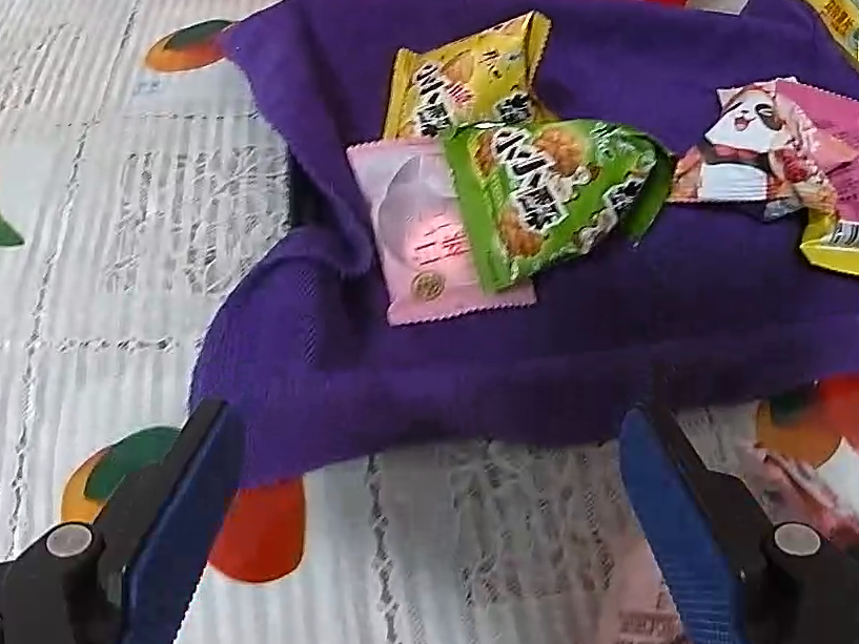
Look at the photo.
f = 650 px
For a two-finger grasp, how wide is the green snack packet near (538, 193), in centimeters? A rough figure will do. 5
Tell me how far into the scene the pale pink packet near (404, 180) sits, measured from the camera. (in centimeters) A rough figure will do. 24
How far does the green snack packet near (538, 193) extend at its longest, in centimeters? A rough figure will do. 8
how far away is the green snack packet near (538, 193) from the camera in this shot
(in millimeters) 222
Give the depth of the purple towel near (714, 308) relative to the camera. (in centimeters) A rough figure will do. 24
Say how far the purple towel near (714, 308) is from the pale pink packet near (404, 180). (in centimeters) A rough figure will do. 13
